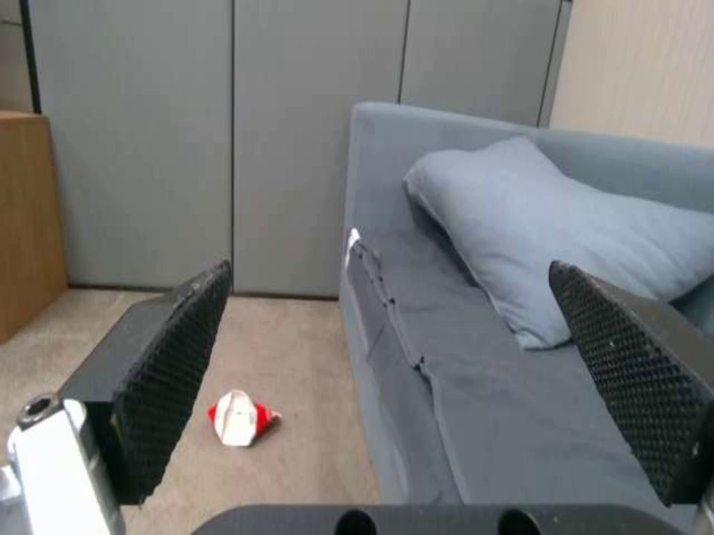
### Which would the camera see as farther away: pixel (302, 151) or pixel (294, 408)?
pixel (302, 151)

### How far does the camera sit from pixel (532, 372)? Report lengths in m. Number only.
0.526

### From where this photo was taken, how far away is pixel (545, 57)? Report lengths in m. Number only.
1.397

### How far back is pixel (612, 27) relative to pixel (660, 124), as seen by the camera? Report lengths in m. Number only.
0.165

